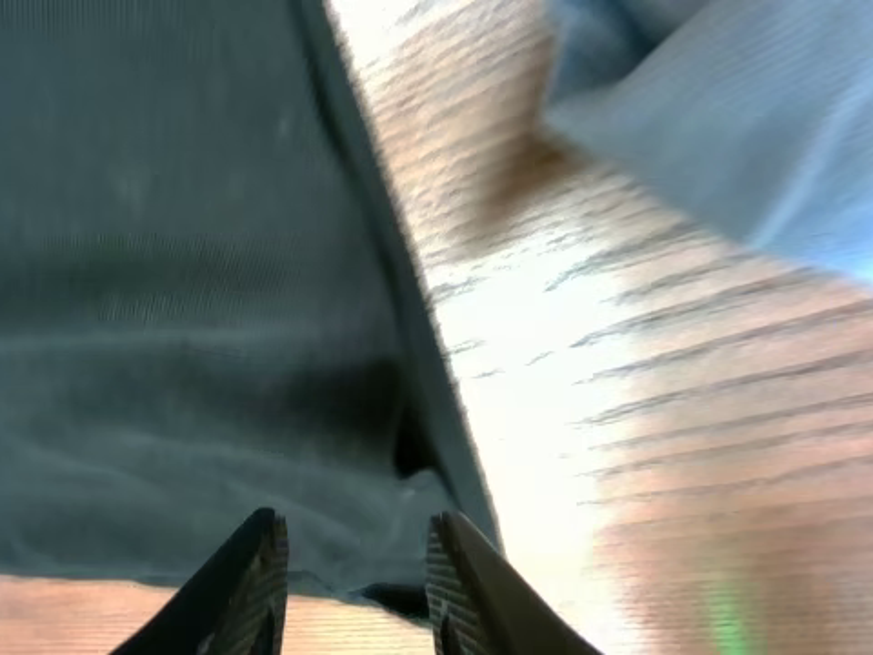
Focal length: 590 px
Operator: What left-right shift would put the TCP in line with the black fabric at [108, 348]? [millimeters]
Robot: left by 65 mm
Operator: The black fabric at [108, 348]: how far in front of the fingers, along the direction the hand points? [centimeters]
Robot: 6.6 cm
